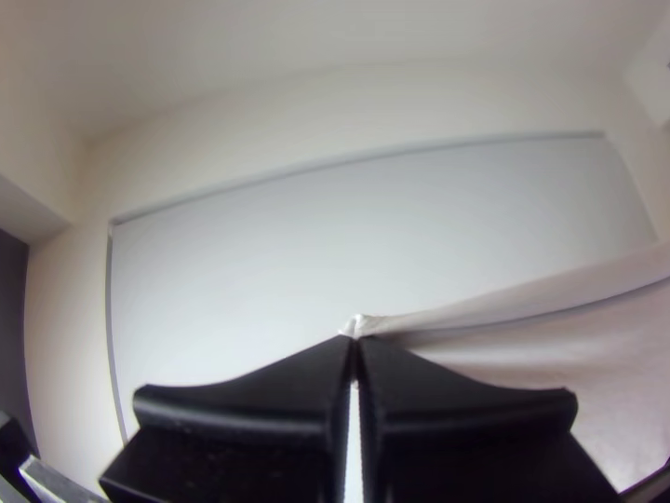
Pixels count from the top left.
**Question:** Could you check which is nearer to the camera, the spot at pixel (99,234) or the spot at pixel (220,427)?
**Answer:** The spot at pixel (220,427) sits closer.

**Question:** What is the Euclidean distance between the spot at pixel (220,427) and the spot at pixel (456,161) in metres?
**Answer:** 0.826 m

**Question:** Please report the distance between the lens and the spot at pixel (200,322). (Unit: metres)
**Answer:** Its depth is about 0.734 m.

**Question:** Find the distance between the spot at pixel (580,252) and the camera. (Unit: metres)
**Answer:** I'd estimate 0.640 m.

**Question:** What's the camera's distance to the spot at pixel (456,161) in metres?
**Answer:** It's roughly 0.755 m from the lens.

